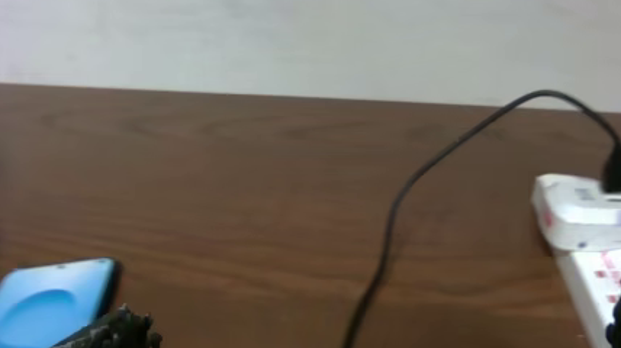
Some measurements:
the surface at 341,264 z-depth ... 341 mm
range the surface at 58,277 to the surface at 425,306 ... 242 mm
closer one (the surface at 425,306, the surface at 610,13) ... the surface at 425,306
depth reading for the surface at 209,289 ... 326 mm
